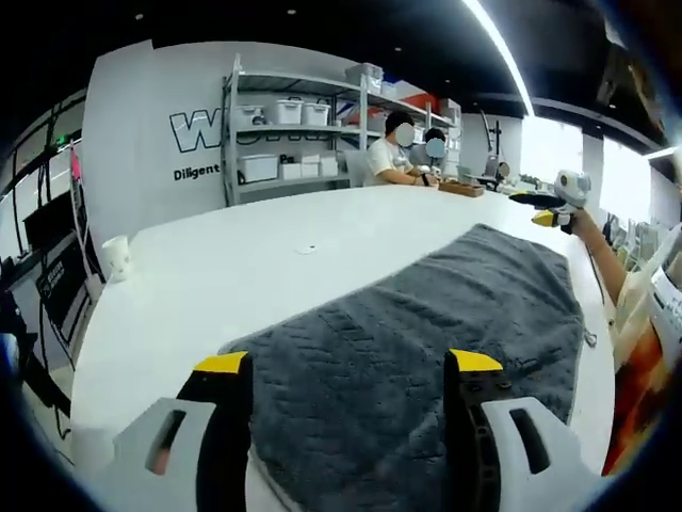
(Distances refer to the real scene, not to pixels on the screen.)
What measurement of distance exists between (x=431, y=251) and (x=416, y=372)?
0.32 m

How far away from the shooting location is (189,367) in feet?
0.57

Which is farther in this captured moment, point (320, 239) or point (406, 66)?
point (406, 66)

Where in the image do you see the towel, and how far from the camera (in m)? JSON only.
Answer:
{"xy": [426, 341], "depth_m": 0.212}

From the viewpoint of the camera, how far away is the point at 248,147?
2217 mm

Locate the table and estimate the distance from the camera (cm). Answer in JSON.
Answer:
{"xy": [265, 240], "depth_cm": 49.7}

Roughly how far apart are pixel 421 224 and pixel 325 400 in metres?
0.56

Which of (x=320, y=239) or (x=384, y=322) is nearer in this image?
(x=384, y=322)

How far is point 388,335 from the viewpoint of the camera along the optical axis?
0.730 ft

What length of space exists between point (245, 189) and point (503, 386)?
2221 millimetres

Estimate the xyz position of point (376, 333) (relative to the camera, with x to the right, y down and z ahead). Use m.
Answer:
(0.033, 0.081, 0.226)

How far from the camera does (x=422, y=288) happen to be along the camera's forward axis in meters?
0.31

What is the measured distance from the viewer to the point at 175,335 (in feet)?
0.69

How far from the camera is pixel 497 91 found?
306.8cm

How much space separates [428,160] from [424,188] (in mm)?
929

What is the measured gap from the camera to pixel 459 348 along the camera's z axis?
7.87 inches

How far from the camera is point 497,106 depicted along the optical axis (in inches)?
149.39

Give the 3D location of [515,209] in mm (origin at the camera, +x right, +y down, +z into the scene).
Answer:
(953, -259, 986)

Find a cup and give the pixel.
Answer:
[113,257]

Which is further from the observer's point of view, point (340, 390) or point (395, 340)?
point (395, 340)
